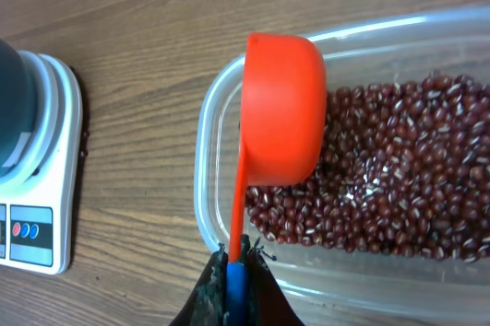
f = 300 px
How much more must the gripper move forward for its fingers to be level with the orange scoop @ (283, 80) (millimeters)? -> 31 millimeters
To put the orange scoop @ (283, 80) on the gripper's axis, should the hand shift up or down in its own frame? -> up
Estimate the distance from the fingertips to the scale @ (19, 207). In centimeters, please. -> 30.0 centimeters
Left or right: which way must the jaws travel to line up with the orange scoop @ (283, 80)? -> right
